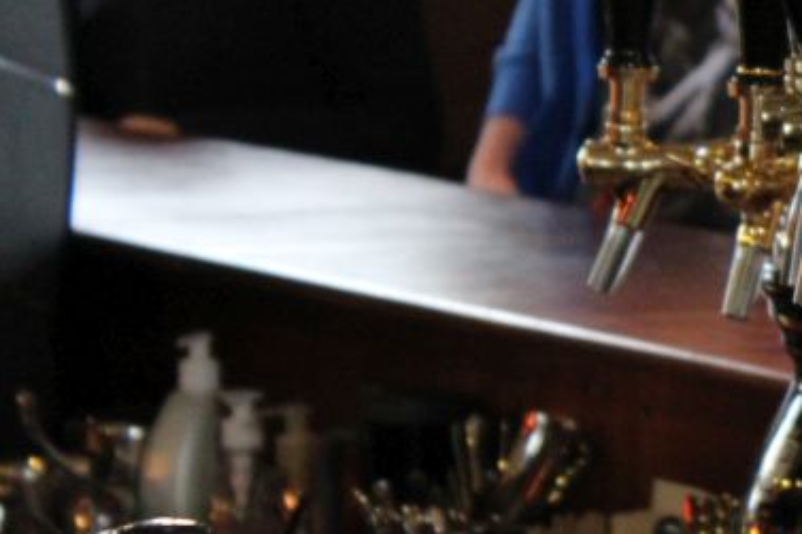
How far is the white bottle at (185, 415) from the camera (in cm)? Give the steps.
Opposite edges: (187, 335), (177, 519)
Actual size ≈ 9.7 cm
Size in the image = √((187 − 177)² + (519 − 335)²) = 184 px
Focal length ≈ 6320 px
Depth = focal length × actual size ÷ size in the image = 6320 × 9.7 ÷ 184 = 333.2 cm
